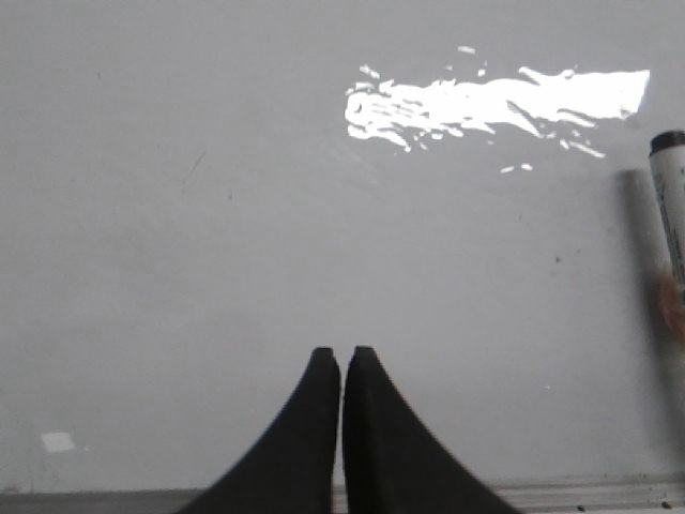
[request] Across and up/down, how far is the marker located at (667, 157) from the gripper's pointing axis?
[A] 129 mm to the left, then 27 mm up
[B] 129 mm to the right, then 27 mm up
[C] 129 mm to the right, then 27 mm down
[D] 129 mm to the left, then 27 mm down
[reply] B
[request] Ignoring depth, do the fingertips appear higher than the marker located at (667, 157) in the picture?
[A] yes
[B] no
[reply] B
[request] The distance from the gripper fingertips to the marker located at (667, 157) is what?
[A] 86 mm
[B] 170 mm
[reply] B
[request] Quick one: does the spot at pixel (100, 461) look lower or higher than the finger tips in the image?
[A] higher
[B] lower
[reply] B
